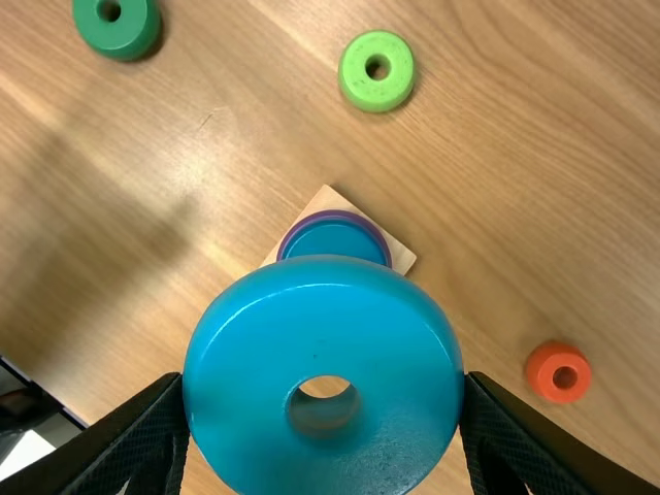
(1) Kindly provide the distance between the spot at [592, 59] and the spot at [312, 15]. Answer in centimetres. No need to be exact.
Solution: approx. 20 cm
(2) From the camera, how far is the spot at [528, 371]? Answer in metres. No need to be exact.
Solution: approx. 0.29 m
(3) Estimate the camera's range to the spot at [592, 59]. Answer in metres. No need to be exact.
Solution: approx. 0.28 m
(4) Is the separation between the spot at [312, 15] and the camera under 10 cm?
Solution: no
